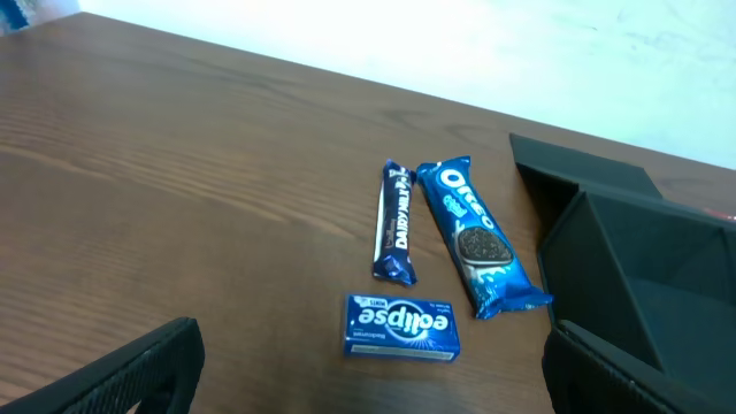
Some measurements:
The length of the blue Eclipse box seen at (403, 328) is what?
About 7.4 centimeters.
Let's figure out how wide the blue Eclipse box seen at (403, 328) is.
About 3.9 centimeters.
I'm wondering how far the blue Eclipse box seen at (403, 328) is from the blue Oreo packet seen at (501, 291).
About 8.0 centimeters.
